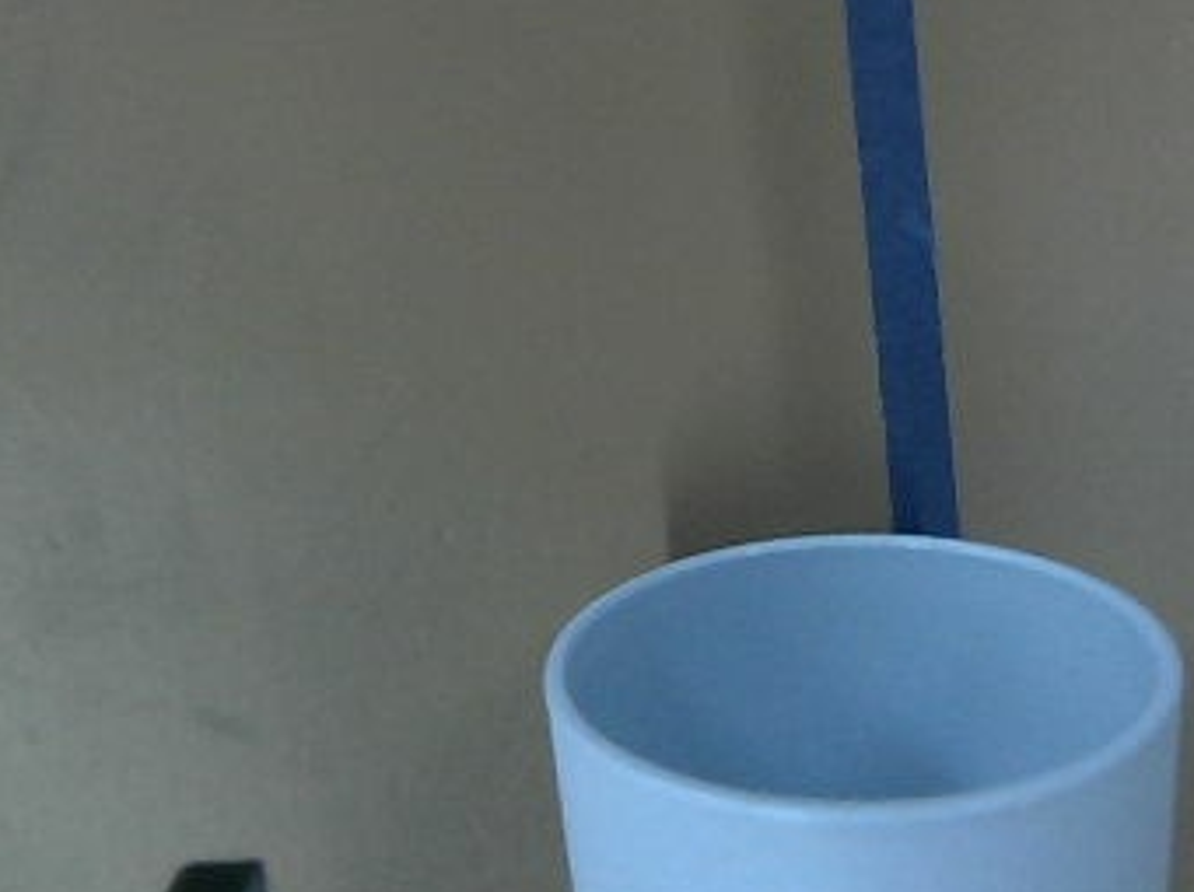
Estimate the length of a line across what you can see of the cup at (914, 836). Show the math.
Actual size ≈ 7.1 cm
Opposite edges: (568, 836), (1167, 836)
Apparent size = 1167 - 568 = 599 px
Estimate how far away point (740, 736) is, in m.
0.231
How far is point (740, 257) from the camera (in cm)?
23.8
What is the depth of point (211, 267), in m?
0.234
